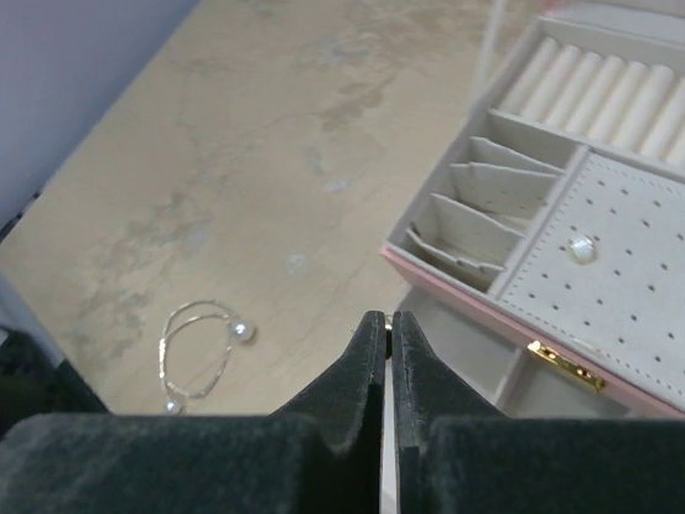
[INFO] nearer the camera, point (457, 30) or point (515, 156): point (515, 156)
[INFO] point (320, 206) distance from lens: 0.428 meters
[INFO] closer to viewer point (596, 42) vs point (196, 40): point (596, 42)
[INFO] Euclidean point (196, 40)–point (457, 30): 0.301 meters
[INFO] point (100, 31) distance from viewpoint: 0.627 meters
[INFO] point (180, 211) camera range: 0.498 meters
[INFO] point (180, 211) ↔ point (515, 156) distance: 0.320 meters
